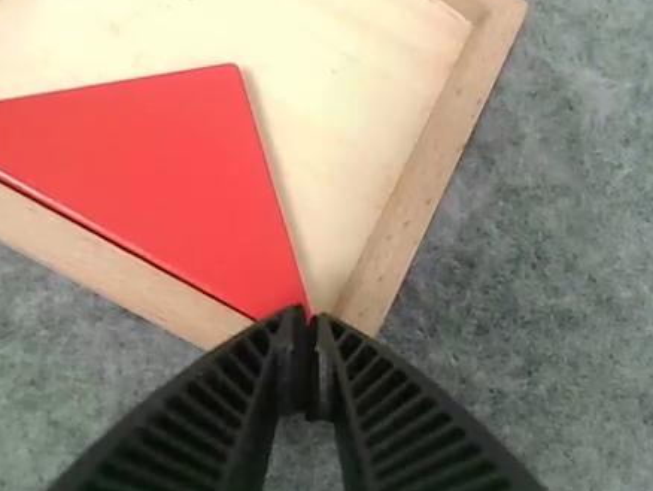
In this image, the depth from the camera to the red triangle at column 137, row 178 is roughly 6 inches.
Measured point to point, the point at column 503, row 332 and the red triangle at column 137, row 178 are 4 inches apart.
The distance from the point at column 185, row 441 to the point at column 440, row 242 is 4 inches.
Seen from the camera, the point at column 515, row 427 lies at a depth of 7 inches.
